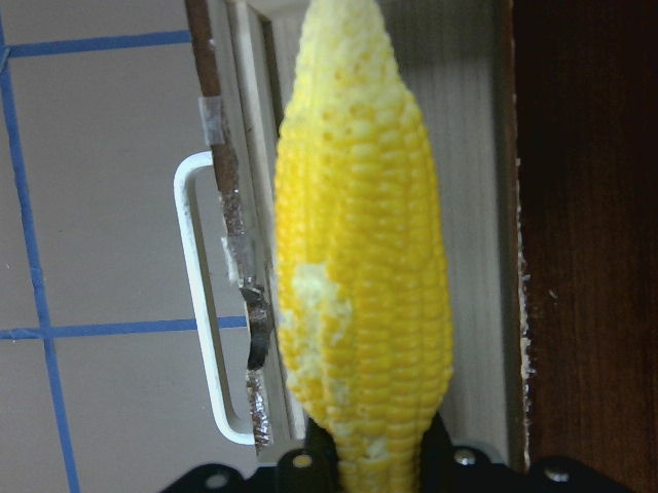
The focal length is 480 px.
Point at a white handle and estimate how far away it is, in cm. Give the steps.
Location: (236, 428)
Edge pixels: (190, 156), (232, 441)
Size in the image = √((232 − 190)² + (441 − 156)²) = 288 px
Actual size ≈ 16.5 cm
Depth = focal length × actual size ÷ size in the image = 480 × 16.5 ÷ 288 = 27.5 cm
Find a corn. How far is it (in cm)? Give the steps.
Location: (366, 329)
Edge pixels: (277, 249), (441, 243)
Size in the image = √((441 − 277)² + (249 − 243)²) = 164 px
Actual size ≈ 4.1 cm
Depth = focal length × actual size ÷ size in the image = 480 × 4.1 ÷ 164 = 12.0 cm
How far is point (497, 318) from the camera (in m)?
0.286
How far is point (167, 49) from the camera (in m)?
0.385
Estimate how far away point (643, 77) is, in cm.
18.0
